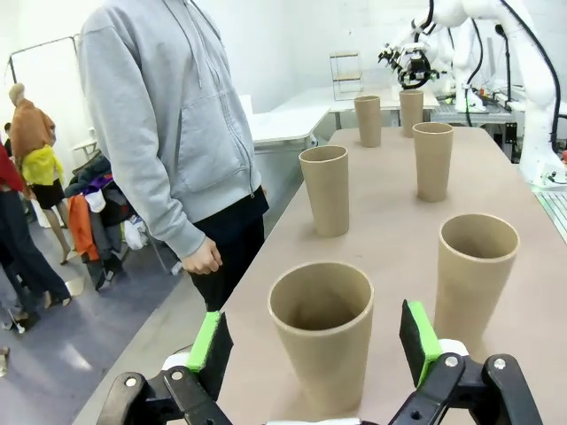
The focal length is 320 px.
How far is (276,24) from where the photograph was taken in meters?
3.077

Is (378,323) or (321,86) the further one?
(321,86)

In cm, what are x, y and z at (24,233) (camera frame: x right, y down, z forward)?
(-179.5, 9.9, 168.5)

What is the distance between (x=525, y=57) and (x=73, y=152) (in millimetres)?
3764

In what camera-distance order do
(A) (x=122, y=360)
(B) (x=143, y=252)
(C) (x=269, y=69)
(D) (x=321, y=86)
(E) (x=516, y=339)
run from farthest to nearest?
(D) (x=321, y=86), (C) (x=269, y=69), (B) (x=143, y=252), (A) (x=122, y=360), (E) (x=516, y=339)

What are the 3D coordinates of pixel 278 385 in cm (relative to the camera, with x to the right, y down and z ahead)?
(-0.9, 20.2, 35.4)

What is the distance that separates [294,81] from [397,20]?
56.44 inches

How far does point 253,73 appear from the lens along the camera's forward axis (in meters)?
2.556

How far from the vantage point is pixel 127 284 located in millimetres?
2101

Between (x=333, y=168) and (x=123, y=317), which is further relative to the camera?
(x=123, y=317)

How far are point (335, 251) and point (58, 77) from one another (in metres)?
3.619

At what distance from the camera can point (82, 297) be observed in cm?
203.1

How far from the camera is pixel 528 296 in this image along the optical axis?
14.74 inches

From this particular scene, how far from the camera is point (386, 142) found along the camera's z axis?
1.037 m

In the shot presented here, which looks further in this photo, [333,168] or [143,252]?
[143,252]

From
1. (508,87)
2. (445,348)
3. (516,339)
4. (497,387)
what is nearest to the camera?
(497,387)

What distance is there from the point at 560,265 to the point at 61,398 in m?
2.107

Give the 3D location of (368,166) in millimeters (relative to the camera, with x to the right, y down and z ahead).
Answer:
(233, -150, 885)

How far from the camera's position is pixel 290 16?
10.637 feet

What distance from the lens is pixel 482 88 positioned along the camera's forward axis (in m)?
2.132

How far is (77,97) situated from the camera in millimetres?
2883

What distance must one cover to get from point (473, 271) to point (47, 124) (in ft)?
10.089

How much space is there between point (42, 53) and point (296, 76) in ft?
9.806
